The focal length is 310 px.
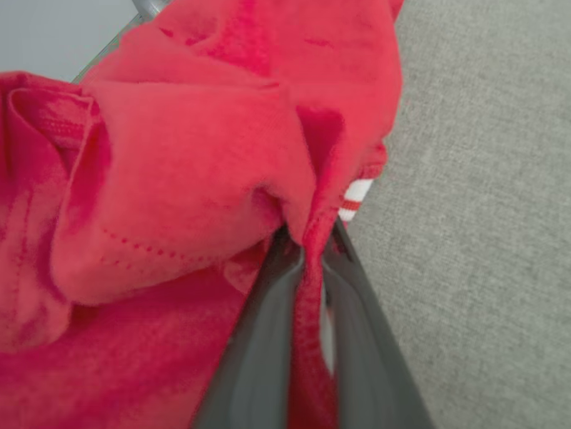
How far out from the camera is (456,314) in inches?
3.91

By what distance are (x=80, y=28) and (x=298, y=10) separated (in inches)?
20.42

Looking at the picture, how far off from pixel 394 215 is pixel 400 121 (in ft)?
0.146

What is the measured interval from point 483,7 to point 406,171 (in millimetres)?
123

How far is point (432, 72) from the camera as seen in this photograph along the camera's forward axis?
0.452 feet

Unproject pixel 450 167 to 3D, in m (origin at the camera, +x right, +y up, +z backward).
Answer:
(0.066, 0.019, -0.118)

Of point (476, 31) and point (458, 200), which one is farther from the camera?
point (476, 31)

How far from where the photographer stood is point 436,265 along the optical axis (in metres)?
0.105

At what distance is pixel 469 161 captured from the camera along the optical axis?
11.9 cm

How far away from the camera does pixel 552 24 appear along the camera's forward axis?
0.149m

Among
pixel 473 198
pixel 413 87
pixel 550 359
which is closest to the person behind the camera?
pixel 550 359

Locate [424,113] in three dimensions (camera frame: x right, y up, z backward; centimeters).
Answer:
(6.1, 4.5, -12.9)

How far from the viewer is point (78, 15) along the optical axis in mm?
458

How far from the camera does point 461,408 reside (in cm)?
9.0

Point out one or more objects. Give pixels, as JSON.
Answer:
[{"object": "red garment", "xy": [181, 173]}]

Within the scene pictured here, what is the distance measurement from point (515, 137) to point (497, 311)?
0.073 meters

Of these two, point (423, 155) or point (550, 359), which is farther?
point (423, 155)

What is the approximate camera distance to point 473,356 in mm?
95
